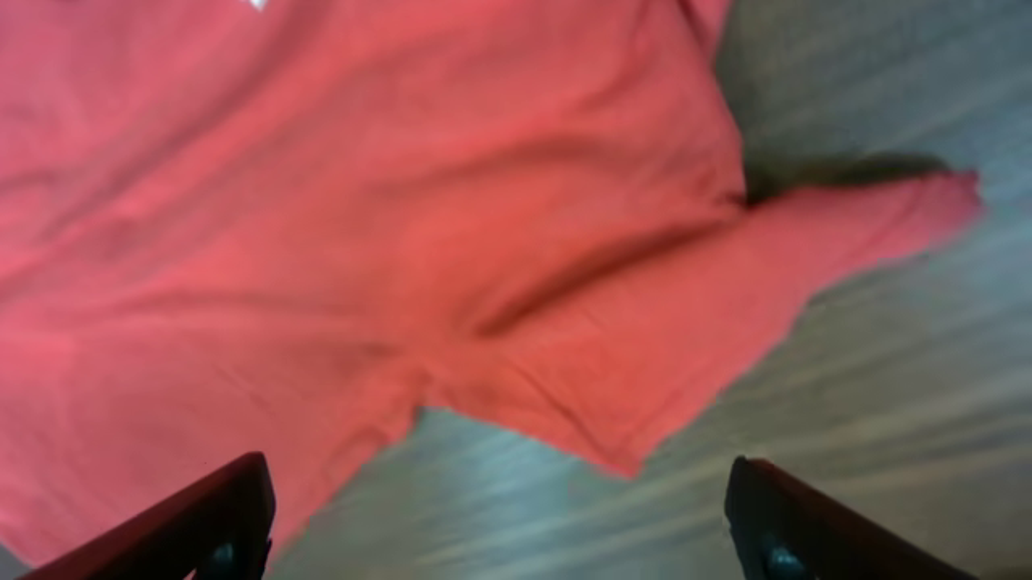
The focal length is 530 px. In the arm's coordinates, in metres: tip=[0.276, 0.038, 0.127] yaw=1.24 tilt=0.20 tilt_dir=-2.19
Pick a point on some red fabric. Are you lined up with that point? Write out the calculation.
Red fabric: pixel (371, 208)
Going straight down, the gripper lands at: (576, 255)
Offset right in the image ≈ -0.093 m
Offset up in the image ≈ 0.015 m
Image right, in the arm's axes = (cos(yaw), sin(yaw)) = (cos(1.24), sin(1.24)) = (0.325, 0.946)
Image up, in the arm's axes = (-sin(yaw), cos(yaw)) = (-0.946, 0.325)
Move = offset right × image right + offset up × image up = -0.093 × (0.325, 0.946) + 0.015 × (-0.946, 0.325) = (-0.044, -0.083) m
Goal = tip + move = (0.276, 0.038) + (-0.044, -0.083) = (0.232, -0.045) m
Distance to move = √((-0.044)² + (-0.083)²) = 0.094 m
Lined up (within 0.02 m)? 0.094 ≥ 0.02, so no
